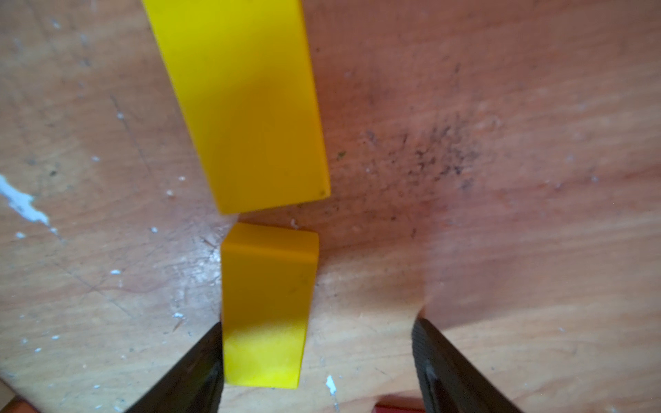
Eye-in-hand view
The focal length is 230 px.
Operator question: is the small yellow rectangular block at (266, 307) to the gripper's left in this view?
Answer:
Yep.
